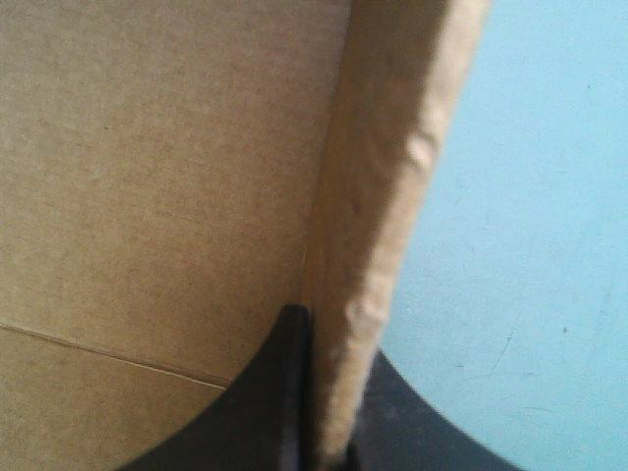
i need the depth for the spot at 513,151
Use centimeters. Format: JSON

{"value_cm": 33.1}

i need the depth for the spot at 546,446
Use centimeters. Format: JSON

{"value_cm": 30.8}

i need the depth for the spot at 36,312
Use centimeters. Format: JSON

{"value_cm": 18.1}

i need the depth for the spot at 553,71
Use centimeters. Format: JSON

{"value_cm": 33.6}

